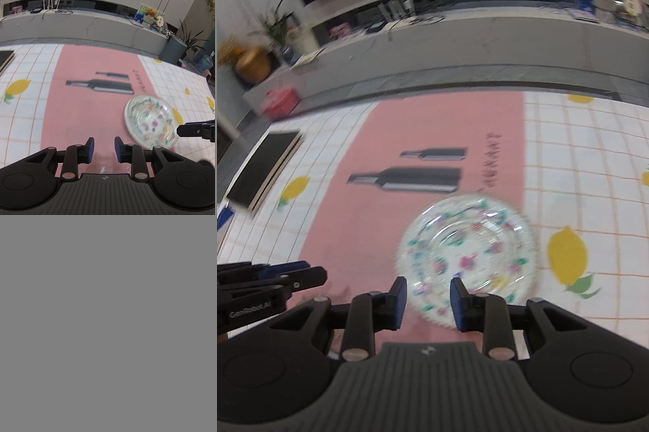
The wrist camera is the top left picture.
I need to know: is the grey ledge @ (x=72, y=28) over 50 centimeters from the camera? Yes
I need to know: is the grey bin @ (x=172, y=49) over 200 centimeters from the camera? No
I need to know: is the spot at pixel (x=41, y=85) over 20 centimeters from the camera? Yes
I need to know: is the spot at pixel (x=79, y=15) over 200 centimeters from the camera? No
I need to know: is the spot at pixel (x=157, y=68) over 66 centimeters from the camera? No
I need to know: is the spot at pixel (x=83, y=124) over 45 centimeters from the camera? No
